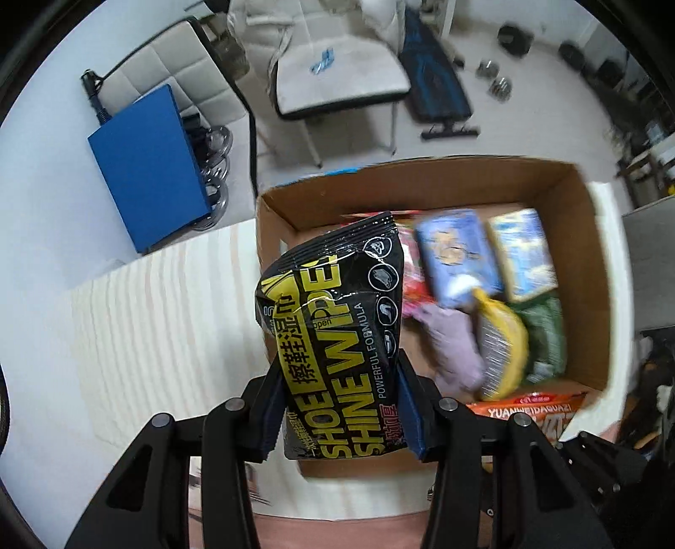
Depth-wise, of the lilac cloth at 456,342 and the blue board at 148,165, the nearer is the lilac cloth.
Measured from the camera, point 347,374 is 9 centimeters away.
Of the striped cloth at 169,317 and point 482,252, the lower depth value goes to point 482,252.
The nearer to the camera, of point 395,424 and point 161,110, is point 395,424.
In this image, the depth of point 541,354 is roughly 23 centimeters.
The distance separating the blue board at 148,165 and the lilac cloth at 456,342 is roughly 77 centimeters.
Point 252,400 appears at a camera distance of 8 centimeters.
